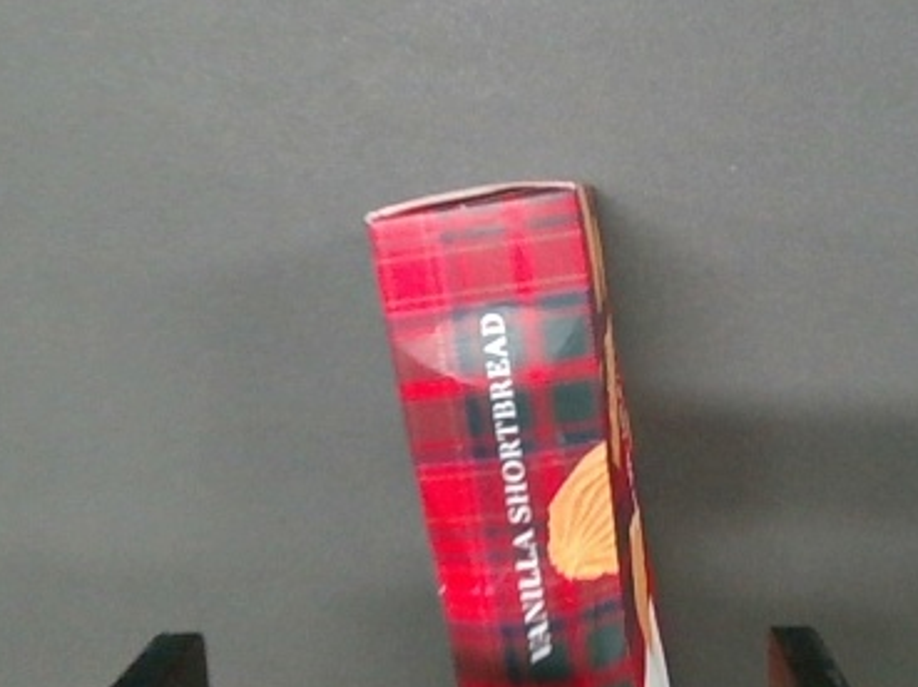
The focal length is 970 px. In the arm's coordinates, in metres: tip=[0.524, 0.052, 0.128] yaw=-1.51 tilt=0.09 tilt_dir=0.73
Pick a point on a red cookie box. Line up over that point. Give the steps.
Red cookie box: pixel (523, 516)
Spot straight below the gripper: (496, 581)
Gap right in the picture: about 0.005 m
Gap up in the picture: about 0.014 m
Picture right, in the arm's axes = (cos(yaw), sin(yaw)) = (cos(-1.51), sin(-1.51)) = (0.061, -0.998)
Picture up, in the arm's axes = (-sin(yaw), cos(yaw)) = (0.998, 0.061)
Move = gap right * picture right + gap up * picture up = 0.005 * (0.061, -0.998) + 0.014 * (0.998, 0.061) = (0.014, -0.004) m
Target = tip + move = (0.524, 0.052) + (0.014, -0.004) = (0.538, 0.048) m
Length of the move = sqrt(0.014^2 + (-0.004)^2) = 0.015 m
Already lined up (within 0.02 m)? 0.015 < 0.02, so yes
